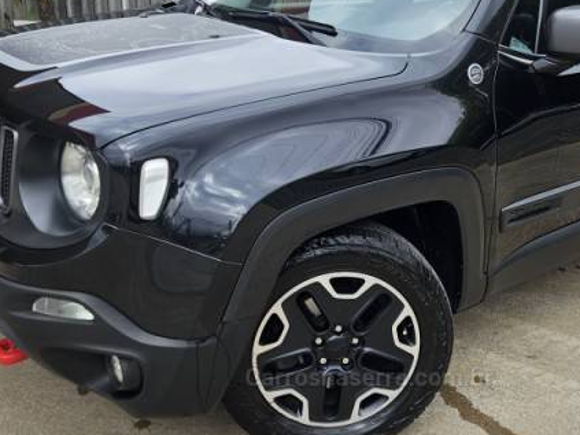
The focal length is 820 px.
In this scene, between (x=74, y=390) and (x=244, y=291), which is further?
(x=74, y=390)

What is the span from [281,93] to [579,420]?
160 cm

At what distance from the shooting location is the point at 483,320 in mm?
3593

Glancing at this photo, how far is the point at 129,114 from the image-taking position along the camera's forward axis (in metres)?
2.18

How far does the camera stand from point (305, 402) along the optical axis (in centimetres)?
258

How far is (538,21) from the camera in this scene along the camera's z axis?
280 cm

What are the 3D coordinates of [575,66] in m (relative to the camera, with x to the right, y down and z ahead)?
(1.04, -0.55, 2.90)

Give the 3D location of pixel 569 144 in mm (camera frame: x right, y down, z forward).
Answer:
(1033, -268, 2953)

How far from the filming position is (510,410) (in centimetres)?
292

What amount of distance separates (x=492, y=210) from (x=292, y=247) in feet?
2.74

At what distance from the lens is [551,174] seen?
116 inches

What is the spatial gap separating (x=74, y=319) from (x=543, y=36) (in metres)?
1.80

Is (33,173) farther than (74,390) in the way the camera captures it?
No

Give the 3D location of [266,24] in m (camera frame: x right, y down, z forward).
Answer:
(-0.09, -0.72, 3.08)

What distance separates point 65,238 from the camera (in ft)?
7.26

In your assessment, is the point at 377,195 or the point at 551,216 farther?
the point at 551,216

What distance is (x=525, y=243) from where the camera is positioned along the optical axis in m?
2.97

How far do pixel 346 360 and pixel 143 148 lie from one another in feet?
3.11

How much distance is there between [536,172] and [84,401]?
1.79m

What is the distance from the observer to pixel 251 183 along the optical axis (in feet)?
7.07

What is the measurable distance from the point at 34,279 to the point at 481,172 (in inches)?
54.5
